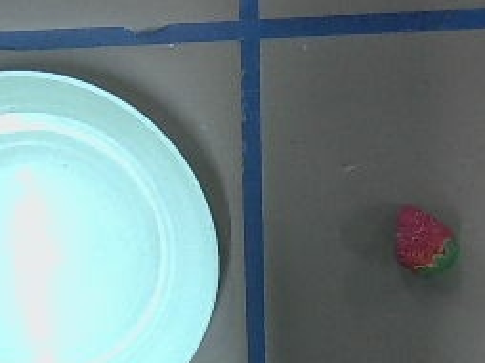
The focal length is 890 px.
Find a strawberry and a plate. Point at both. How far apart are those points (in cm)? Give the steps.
Strawberry: at (428, 247), depth ≈ 45.0 cm
Plate: at (29, 251), depth ≈ 47.8 cm
Offset across the image ≈ 20.6 cm
Depth offset = 47.8 − 45.0 = 2.8 cm
Distance = √(offset across the image² + depth offset²) = √(20.6² + 2.8²) = 20.8 cm
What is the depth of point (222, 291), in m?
0.489
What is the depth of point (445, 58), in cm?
45.5
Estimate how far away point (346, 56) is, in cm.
45.6
